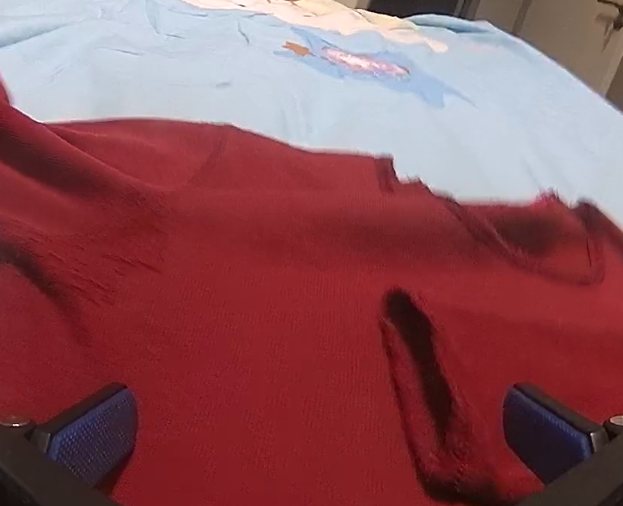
Distance from camera to pixel [48, 359]: does it exceed 8.1 centimeters?
A. No B. Yes
Answer:
B. Yes
Can you tell if pixel [258, 356] is closer to the camera than pixel [597, 326]?
A. No B. Yes
Answer:
B. Yes
Estimate the distance between the camera and pixel [143, 150].
A. 7.6 centimeters B. 14.4 centimeters C. 51.5 centimeters D. 27.2 centimeters
Answer:
D. 27.2 centimeters
Which one is more distant from the lens: pixel [189, 144] or pixel [549, 3]?
A. pixel [189, 144] B. pixel [549, 3]
Answer:
B. pixel [549, 3]
